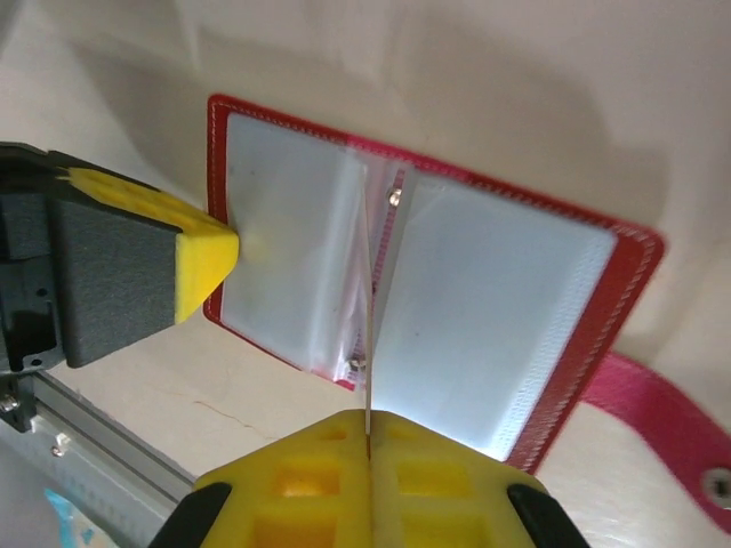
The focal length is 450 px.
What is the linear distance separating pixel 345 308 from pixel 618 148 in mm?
101

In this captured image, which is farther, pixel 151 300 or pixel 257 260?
pixel 257 260

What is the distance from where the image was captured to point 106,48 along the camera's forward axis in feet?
0.596

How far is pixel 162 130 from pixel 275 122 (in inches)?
2.36

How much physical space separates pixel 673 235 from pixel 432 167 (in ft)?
0.228

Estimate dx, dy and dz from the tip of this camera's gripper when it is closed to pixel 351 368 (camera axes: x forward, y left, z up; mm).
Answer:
(88, 6, -4)

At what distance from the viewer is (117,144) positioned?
199mm

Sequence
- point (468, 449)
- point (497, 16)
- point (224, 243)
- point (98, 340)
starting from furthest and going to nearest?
point (224, 243) → point (98, 340) → point (497, 16) → point (468, 449)

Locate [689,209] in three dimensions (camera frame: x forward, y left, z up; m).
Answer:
(0.117, -0.086, 0.017)

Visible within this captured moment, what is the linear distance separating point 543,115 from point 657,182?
0.114ft

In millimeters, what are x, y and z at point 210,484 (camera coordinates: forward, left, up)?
(63, 22, -30)

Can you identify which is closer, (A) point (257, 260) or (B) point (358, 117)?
(B) point (358, 117)

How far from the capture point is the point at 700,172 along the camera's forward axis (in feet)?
0.372

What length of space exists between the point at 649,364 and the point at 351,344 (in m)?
0.100

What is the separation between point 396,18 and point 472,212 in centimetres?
6.1

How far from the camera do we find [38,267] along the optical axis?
130 mm

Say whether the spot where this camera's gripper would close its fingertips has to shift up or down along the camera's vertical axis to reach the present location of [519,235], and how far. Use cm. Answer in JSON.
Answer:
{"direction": "up", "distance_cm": 4.5}

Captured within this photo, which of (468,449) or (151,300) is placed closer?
(468,449)

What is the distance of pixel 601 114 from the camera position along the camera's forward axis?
0.388ft

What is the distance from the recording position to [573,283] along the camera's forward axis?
0.420ft

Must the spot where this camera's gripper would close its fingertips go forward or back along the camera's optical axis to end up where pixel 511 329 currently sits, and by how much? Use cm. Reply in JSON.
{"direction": "forward", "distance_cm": 4.6}

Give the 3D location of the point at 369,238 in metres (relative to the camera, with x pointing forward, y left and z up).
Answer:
(0.153, -0.002, 0.012)

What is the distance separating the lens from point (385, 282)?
0.510 feet

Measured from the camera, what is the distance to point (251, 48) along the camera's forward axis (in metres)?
0.154

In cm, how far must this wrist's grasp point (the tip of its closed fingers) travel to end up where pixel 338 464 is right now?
2.5

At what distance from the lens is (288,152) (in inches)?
6.06

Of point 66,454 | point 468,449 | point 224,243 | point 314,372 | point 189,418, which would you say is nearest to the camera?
point 468,449
